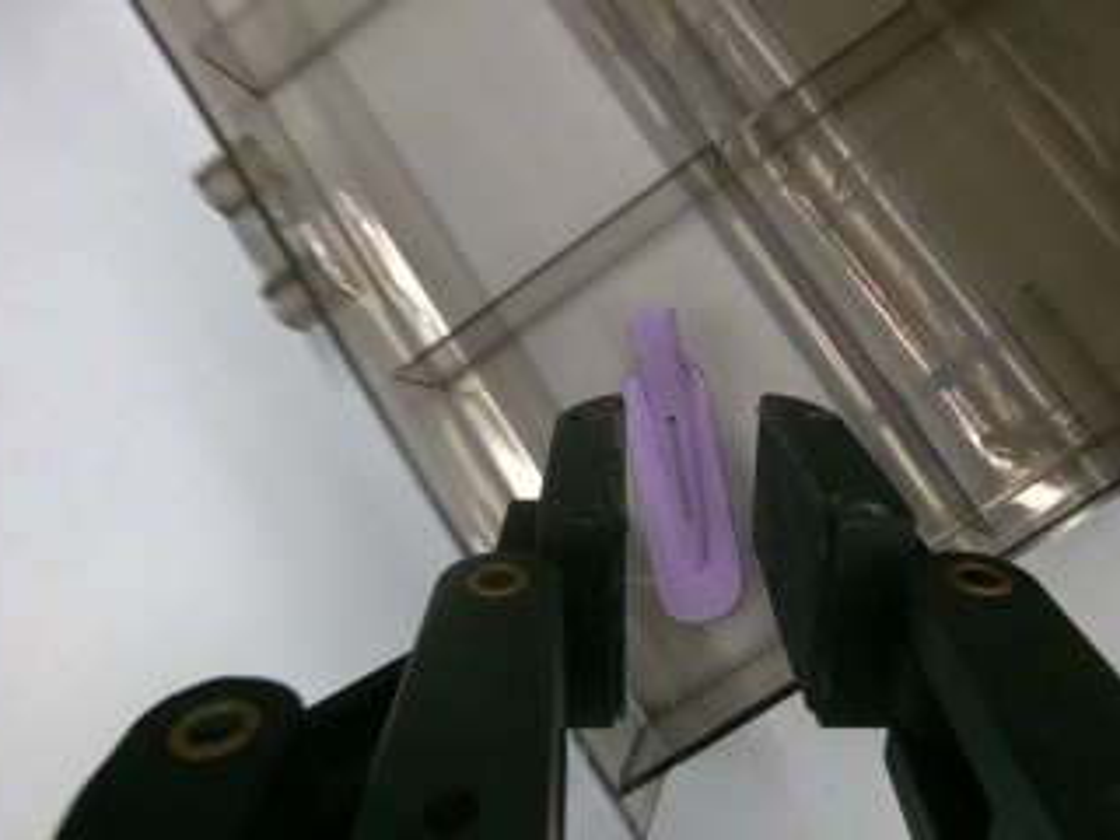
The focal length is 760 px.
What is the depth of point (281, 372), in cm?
14.7
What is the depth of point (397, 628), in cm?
14.0
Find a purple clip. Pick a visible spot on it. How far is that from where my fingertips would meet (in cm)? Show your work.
Where the fingertips would meet: at (692, 463), depth ≈ 11.2 cm
Purple clip: at (666, 400), depth ≈ 10.6 cm
Forward = object depth - fingertip depth = 10.6 - 11.2 = -0.6 cm
Right of the fingertips ≈ -0.4 cm
Down from the fingertips ≈ -0.9 cm
Distance = sqrt(forward^2 + right^2 + down^2) = sqrt((-0.6)^2 + (-0.4)^2 + (-0.9)^2) = 1.2 cm
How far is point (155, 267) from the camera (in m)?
0.152
